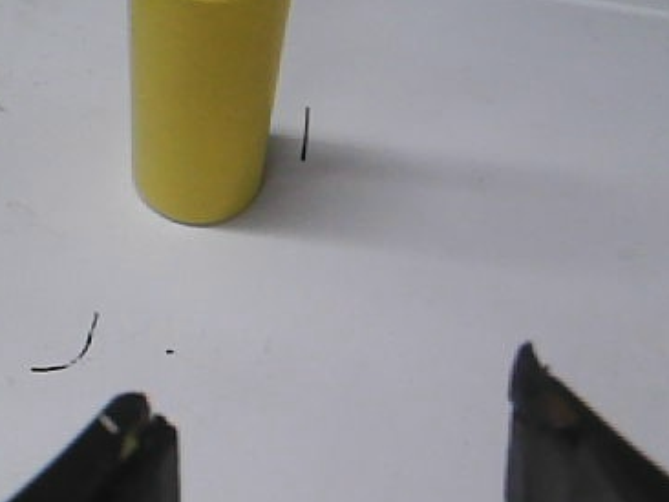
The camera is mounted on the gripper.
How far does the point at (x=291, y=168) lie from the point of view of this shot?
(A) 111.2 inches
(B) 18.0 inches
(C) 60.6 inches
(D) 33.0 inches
B
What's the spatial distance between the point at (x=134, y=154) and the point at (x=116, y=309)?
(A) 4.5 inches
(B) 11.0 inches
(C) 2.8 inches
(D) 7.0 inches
C
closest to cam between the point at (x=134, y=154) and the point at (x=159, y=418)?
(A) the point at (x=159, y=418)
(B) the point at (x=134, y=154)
A
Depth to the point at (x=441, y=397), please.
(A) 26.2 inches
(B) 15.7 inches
B
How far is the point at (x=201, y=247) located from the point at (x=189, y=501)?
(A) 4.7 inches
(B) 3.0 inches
A
